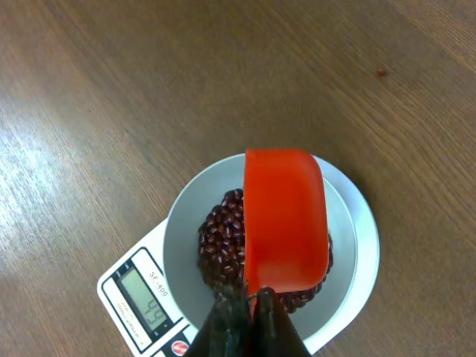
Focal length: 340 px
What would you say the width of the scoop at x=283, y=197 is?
0.028 m.

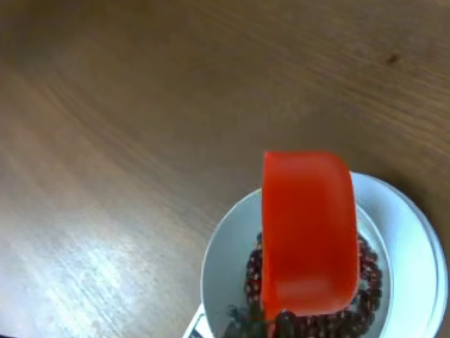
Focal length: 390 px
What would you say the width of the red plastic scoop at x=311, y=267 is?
0.028 m.

